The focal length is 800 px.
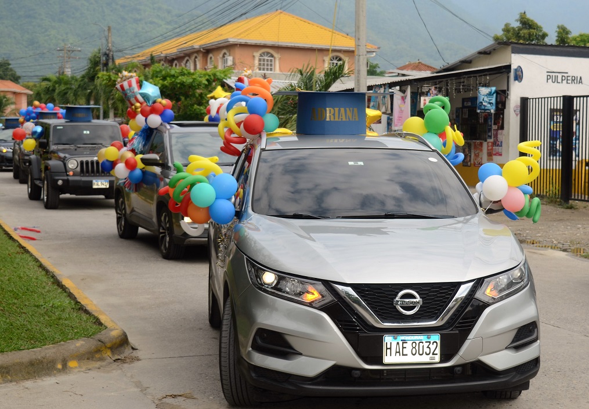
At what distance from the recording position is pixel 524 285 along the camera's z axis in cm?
464

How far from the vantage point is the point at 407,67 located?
61219 millimetres

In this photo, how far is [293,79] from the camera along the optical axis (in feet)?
71.5

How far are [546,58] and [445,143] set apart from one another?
44.2 feet

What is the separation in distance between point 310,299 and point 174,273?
582cm

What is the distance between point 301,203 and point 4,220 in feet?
37.9

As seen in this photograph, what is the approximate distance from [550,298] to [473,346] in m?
4.42

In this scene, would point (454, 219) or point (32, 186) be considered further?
point (32, 186)

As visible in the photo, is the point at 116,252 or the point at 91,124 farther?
the point at 91,124

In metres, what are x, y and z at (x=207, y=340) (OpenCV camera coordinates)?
(-0.73, 1.13, 6.72)

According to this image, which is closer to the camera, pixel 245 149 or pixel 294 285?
pixel 294 285

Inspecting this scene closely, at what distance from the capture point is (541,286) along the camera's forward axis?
356 inches

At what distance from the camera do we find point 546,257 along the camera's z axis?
11.2 m

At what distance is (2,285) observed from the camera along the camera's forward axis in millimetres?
8047

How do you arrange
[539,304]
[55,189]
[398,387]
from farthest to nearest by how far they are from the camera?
[55,189] > [539,304] > [398,387]

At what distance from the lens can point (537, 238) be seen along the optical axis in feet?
43.1

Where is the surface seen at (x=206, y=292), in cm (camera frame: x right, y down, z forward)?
(-95, 95, 871)

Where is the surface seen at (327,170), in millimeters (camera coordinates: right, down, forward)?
(238, -242, 5789)

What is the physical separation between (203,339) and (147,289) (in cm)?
227

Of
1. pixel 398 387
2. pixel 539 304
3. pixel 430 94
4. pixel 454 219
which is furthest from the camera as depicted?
pixel 430 94

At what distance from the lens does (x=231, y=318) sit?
15.7 ft

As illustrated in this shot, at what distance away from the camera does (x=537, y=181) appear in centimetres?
1892

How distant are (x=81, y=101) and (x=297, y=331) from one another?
55.3m
